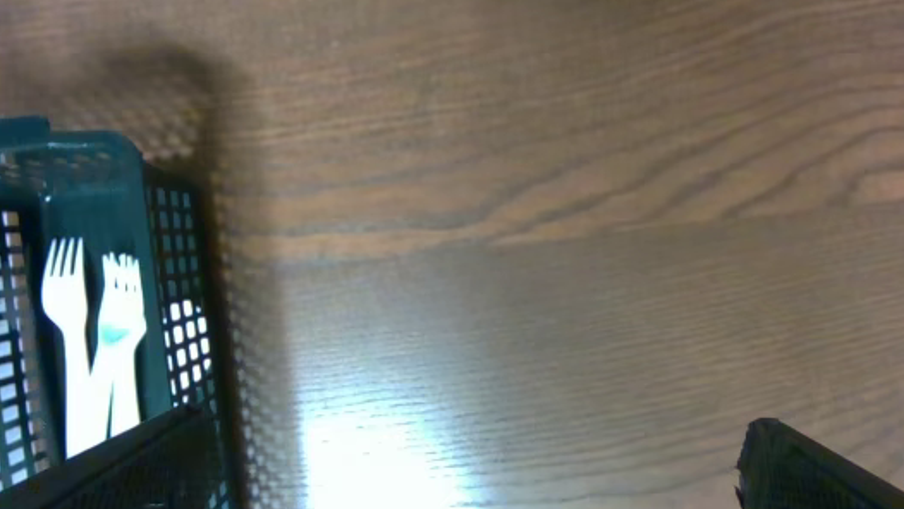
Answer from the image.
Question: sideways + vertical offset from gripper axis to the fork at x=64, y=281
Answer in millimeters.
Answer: 251 millimeters to the left, 86 millimeters down.

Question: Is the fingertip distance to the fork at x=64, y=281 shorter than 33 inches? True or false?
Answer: True.

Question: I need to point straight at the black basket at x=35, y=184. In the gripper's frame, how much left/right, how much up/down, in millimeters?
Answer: 256 millimeters to the left, 27 millimeters down.

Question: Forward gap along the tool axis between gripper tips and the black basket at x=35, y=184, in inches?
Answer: ~9.2 inches.

